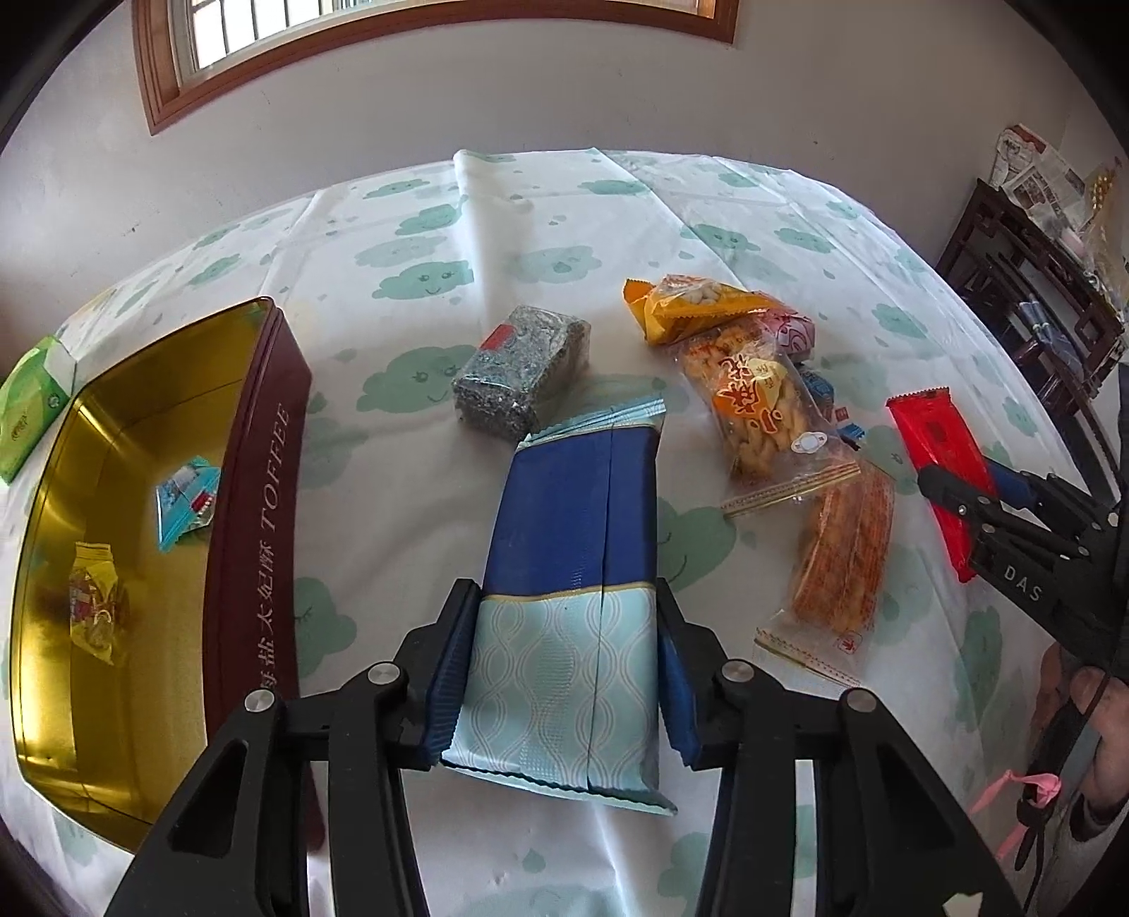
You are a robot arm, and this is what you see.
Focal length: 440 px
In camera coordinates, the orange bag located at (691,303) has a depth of 17.5 centimetres.
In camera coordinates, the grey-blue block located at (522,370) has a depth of 16.6 centimetres.
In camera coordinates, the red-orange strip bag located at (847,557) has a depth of 13.4 centimetres.
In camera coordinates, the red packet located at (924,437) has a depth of 17.1 centimetres.
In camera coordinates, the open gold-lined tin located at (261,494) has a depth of 13.1 centimetres.
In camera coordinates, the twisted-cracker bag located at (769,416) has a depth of 15.6 centimetres.
